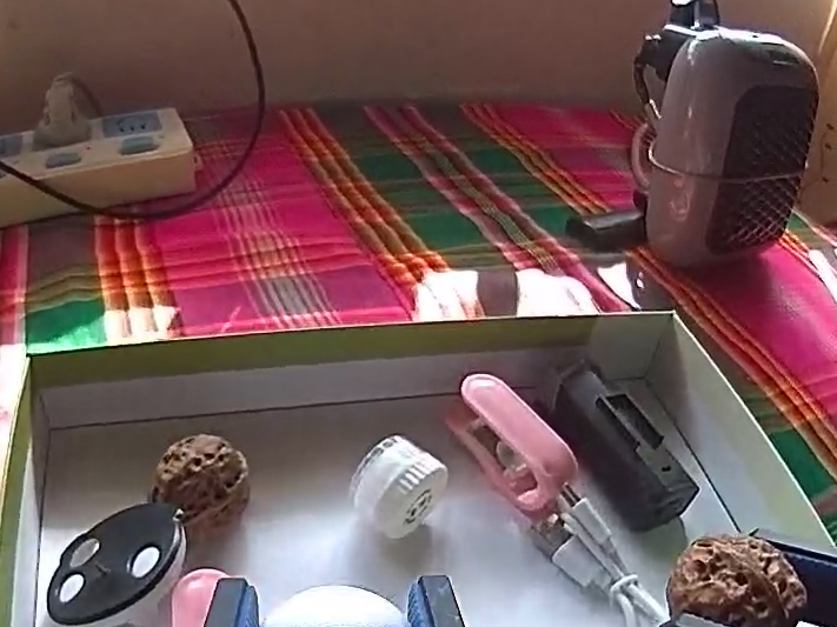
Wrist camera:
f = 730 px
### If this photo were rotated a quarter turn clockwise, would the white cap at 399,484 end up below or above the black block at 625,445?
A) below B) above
B

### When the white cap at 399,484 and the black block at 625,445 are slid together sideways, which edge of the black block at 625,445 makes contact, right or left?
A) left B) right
A

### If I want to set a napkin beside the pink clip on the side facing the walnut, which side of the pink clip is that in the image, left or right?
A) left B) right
B

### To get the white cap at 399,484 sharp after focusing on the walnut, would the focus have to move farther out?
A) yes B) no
A

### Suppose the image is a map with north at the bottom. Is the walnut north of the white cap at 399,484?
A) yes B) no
A

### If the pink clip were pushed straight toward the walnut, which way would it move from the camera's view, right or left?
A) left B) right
B

